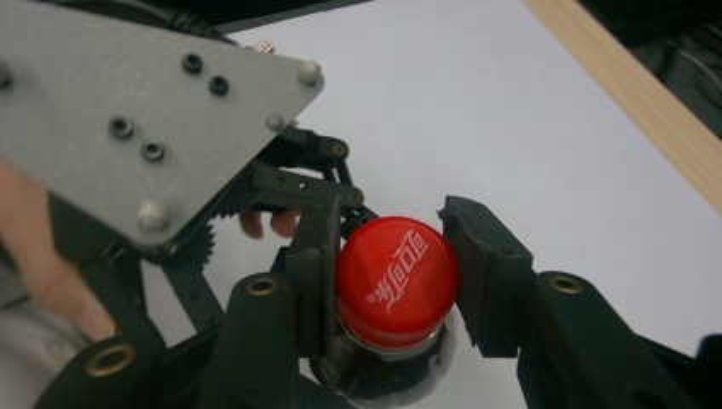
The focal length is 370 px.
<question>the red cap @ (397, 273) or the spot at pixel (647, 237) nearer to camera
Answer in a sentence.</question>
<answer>It looks like the red cap @ (397, 273) is nearer.</answer>
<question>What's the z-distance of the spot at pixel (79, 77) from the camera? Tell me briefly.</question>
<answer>Approximately 63 mm.</answer>
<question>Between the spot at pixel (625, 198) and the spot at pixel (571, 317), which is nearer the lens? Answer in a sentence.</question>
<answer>It's the spot at pixel (571, 317).</answer>
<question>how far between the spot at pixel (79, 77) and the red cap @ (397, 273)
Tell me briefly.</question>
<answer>Just about 81 mm.</answer>
